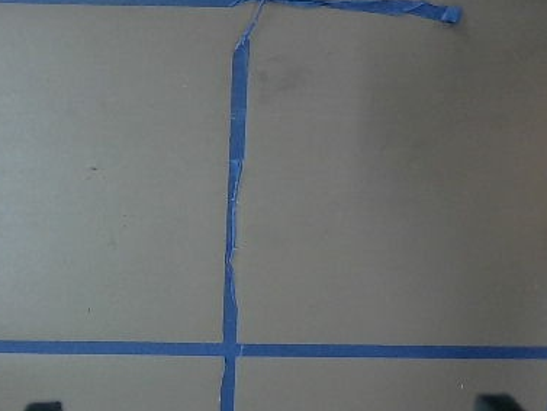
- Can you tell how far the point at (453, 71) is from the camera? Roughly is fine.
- 17 in
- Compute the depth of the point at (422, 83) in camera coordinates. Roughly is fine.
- 17 in
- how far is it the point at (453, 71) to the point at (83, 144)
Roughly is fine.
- 9 in
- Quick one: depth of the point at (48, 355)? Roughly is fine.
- 18 in
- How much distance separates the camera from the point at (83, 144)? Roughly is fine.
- 17 in
